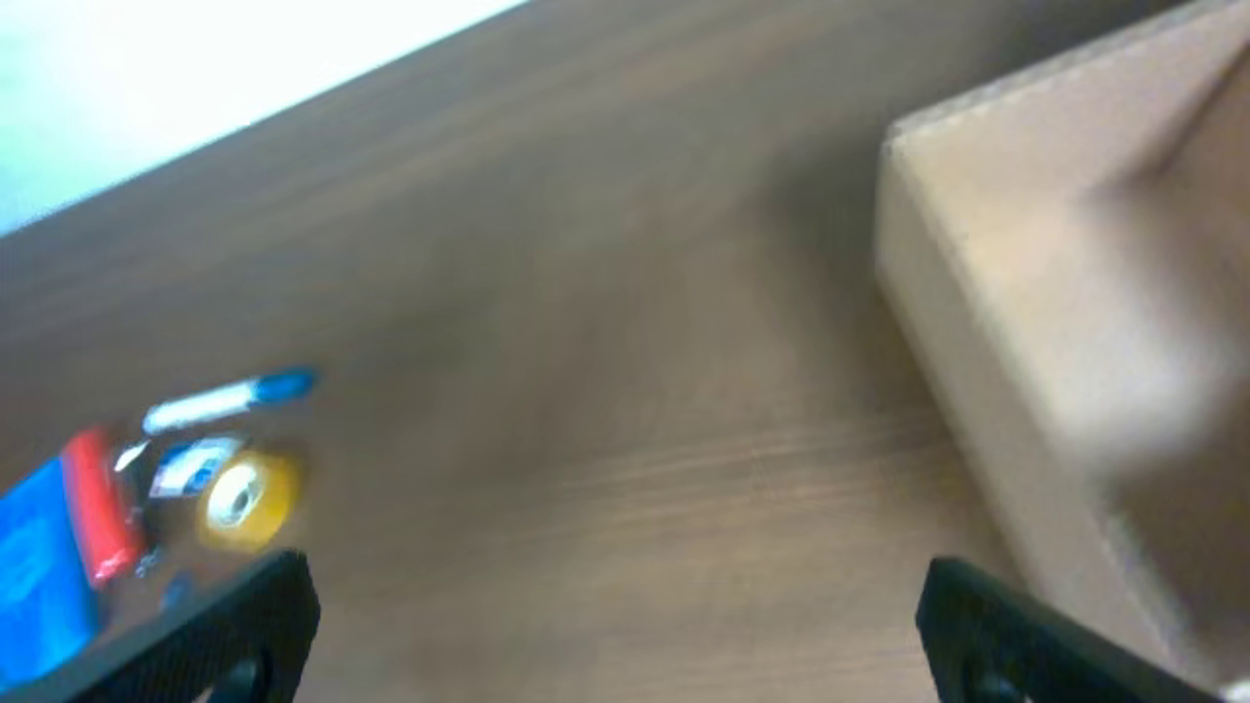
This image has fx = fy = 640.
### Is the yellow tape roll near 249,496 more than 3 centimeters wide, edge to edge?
yes

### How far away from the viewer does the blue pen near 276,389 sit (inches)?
16.5 inches

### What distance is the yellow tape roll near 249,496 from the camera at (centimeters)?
38.4 centimeters

